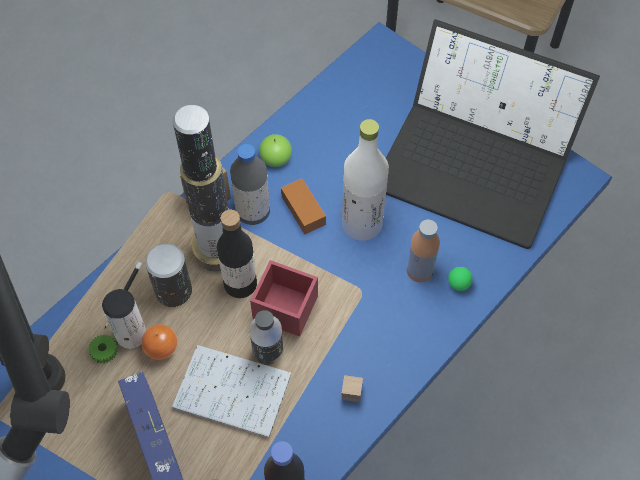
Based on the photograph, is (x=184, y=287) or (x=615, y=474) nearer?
(x=184, y=287)

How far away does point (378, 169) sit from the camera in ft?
5.244

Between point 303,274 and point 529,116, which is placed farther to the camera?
point 529,116

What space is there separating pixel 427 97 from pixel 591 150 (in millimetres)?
994

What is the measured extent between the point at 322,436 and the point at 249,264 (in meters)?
0.312

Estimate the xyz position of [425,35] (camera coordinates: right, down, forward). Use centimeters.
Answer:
(32.0, -62.1, 291.7)

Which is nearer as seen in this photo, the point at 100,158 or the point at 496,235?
the point at 496,235

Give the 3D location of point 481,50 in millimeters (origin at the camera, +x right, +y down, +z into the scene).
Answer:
(298, -350, 1774)

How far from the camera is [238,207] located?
1753mm

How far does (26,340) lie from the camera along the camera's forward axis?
48.39 inches

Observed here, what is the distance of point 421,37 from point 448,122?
1093mm

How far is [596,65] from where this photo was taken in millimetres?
2860

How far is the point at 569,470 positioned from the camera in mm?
2260

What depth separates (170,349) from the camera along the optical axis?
1.624 meters

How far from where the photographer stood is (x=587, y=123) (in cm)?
275.5

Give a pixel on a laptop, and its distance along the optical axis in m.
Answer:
(487, 133), 1.877 m

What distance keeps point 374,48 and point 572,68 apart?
44.7 cm

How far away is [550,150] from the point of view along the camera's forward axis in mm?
1845
